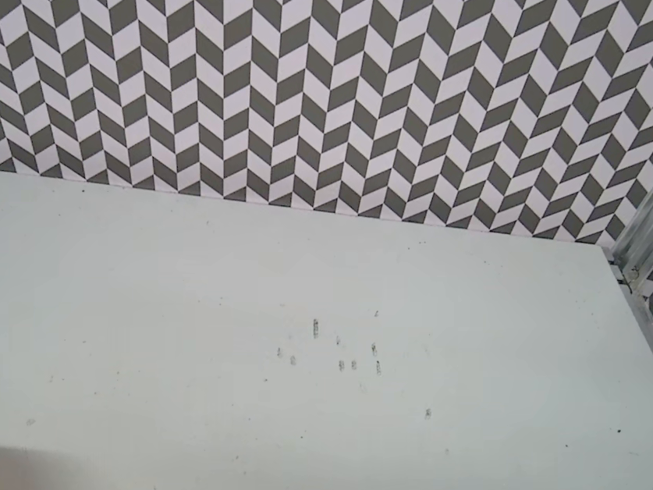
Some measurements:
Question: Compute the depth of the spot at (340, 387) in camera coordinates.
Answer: 416 millimeters

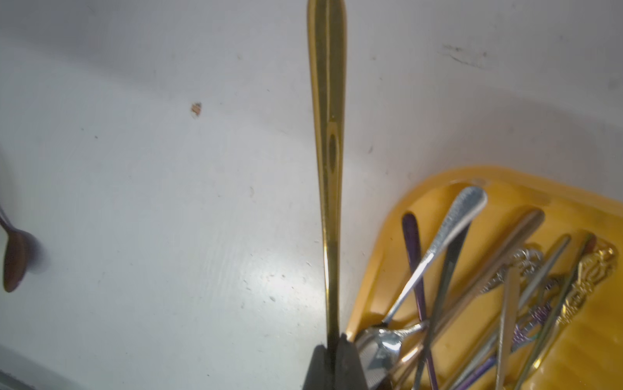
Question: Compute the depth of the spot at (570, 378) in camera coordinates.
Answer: 160 millimeters

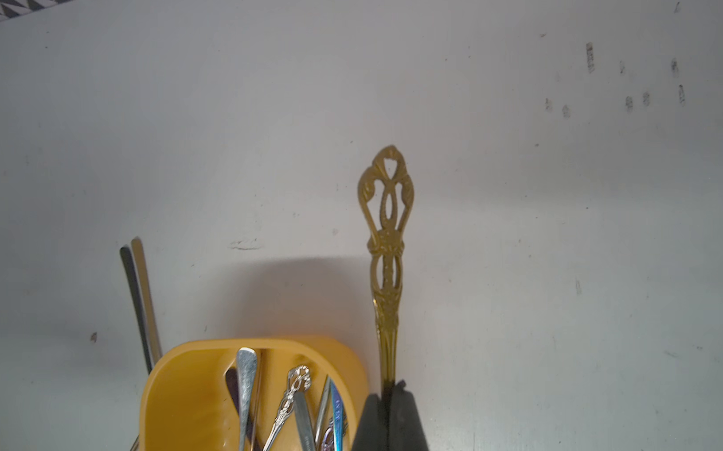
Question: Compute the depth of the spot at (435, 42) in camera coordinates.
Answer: 260 millimeters

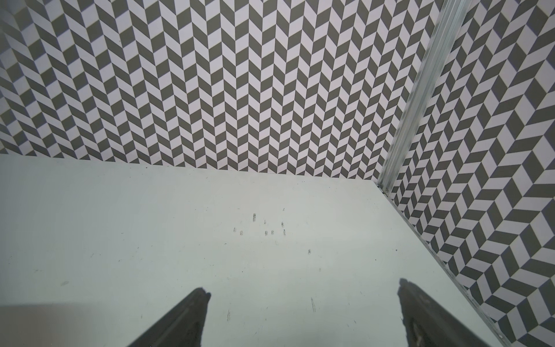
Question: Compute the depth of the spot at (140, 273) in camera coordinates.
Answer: 243 millimeters

